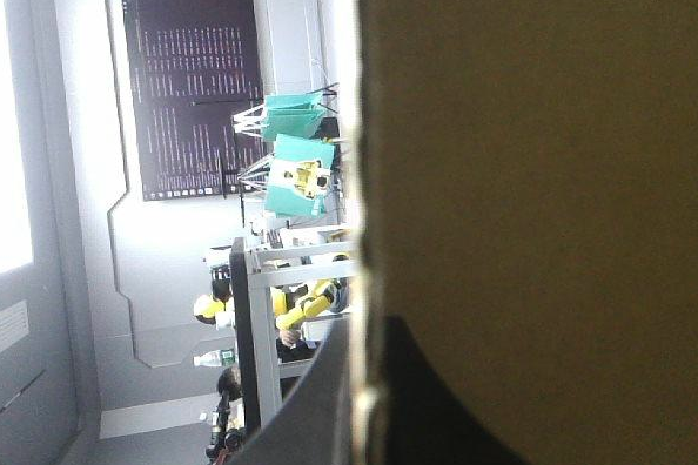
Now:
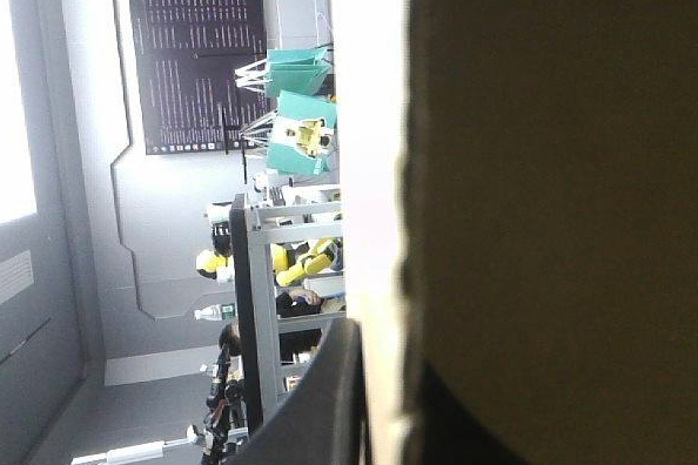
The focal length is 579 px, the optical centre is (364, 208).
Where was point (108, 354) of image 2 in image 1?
[104, 405]
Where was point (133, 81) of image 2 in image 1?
[131, 129]
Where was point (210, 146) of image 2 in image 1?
[208, 190]
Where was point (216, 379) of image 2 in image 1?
[216, 428]
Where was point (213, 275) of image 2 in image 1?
[212, 320]
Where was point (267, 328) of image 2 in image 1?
[268, 372]
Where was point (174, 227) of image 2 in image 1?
[171, 272]
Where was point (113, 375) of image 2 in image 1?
[109, 427]
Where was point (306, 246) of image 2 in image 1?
[305, 288]
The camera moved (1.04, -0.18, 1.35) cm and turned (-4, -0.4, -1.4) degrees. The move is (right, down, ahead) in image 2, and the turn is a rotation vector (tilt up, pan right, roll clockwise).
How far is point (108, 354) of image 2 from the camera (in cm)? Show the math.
In image 1: (104, 405)
Lens distortion: small
Without the rotation = (104, 405) rotated by (4, 0.4, 1.4) degrees = (110, 354)
Disparity in x = 110 - 108 = 2 px, too small to triangulate
Depth by eye ≈ 597.6 cm
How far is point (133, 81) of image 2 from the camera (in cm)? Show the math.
In image 1: (131, 129)
Lens distortion: small
Without the rotation = (131, 129) rotated by (4, 0.4, 1.4) degrees = (135, 82)
Disparity in x = 135 - 133 = 2 px, too small to triangulate
Depth by eye ≈ 545.9 cm
